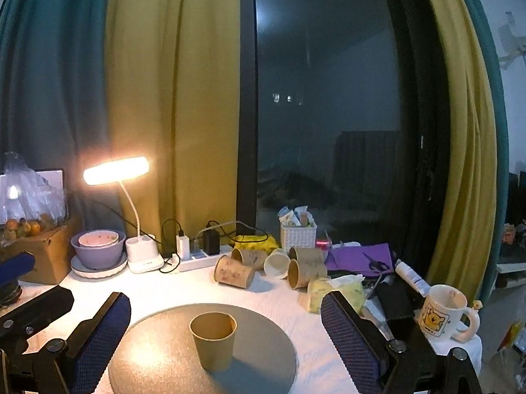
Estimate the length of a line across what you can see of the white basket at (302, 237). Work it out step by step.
True span ≈ 10.1 cm
Opposite edges: (280, 238), (315, 238)
Span in the image = 315 - 280 = 35 px
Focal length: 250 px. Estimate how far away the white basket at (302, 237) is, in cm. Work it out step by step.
Depth = focal length * true span / span in the image = 250 * 10.1 / 35 = 72.1 cm
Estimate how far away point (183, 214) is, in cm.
72.1
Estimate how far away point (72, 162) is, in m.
0.659
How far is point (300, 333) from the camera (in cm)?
42.4
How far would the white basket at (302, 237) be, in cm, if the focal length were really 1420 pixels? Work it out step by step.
Depth = focal length * true span / span in the image = 1420 * 10.1 / 35 = 409.8 cm
